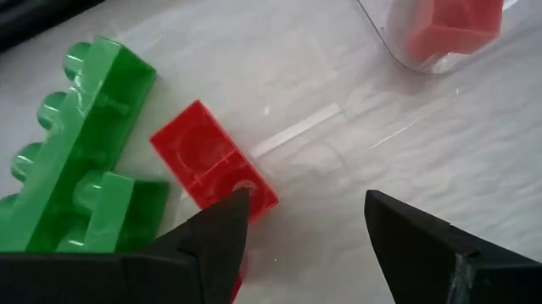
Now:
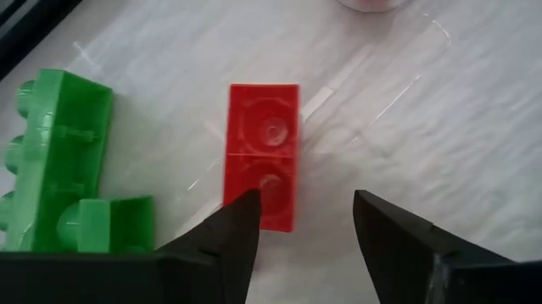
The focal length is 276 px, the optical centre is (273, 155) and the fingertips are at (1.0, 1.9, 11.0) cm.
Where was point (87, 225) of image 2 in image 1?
[106, 199]
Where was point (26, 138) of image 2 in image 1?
[68, 98]
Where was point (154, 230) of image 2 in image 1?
[162, 218]
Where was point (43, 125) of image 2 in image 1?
[88, 91]
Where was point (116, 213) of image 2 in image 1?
[135, 193]
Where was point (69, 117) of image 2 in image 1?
[112, 88]
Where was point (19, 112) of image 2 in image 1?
[66, 71]
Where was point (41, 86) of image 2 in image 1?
[95, 53]
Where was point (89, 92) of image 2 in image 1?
[135, 69]
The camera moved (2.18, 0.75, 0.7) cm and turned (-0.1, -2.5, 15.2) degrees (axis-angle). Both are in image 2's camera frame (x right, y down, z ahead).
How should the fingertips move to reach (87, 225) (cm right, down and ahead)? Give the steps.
In image 1: (106, 199)
Lens distortion: small
With the camera's turn undone = (106, 199) rotated by (0.1, 2.5, -15.2) degrees = (139, 237)
Parallax in x = 139 - 87 = 52 px
Pixels from centre = 139 - 273 = -134 px
Depth = (focal length * move right - pixels from centre * move ahead) / parallax = (276 * 2.18 - (-134) * 0.7) / 52 = (601.68 - (-93.8)) / 52 = 695.48 / 52 = 13.4 cm
Right of the camera ≈ -9.2 cm
Down from the camera ≈ 3.5 cm
Offset = (right, down, depth) - fingertips = (-9.2, 3.5, 13.4) - (1.0, 1.9, 11.0) = (-10.2, 1.6, 2.4) cm
Would the fingertips close on that exact spot? no
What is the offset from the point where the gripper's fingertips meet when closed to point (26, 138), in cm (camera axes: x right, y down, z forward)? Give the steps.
In image 1: (68, 98)
Lens distortion: small
With the camera's turn undone = (68, 98) rotated by (0.1, 2.5, -15.2) degrees = (78, 152)
Parallax in x = 78 - 26 = 52 px
Pixels from centre = 78 - 273 = -195 px
Depth = (focal length * move right - pixels from centre * move ahead) / parallax = (276 * 2.18 - (-195) * 0.7) / 52 = (601.68 - (-136.5)) / 52 = 738.18 / 52 = 14.2 cm
Right of the camera ≈ -12.9 cm
Down from the camera ≈ -0.9 cm
Offset = (right, down, depth) - fingertips = (-12.9, -0.9, 14.2) - (1.0, 1.9, 11.0) = (-13.9, -2.8, 3.2) cm
Would the fingertips close on that exact spot? no
